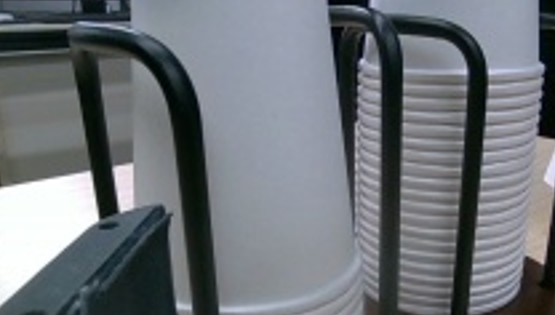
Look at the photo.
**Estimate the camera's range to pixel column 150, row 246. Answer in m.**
0.094

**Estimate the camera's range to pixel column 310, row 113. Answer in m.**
0.162

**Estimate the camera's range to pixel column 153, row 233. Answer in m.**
0.096

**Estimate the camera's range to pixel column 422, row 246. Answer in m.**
0.224

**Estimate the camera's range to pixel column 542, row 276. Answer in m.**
0.250

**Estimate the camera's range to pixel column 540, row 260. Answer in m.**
0.301

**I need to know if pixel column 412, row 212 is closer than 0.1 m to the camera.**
No.

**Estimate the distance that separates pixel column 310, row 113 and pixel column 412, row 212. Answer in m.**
0.083

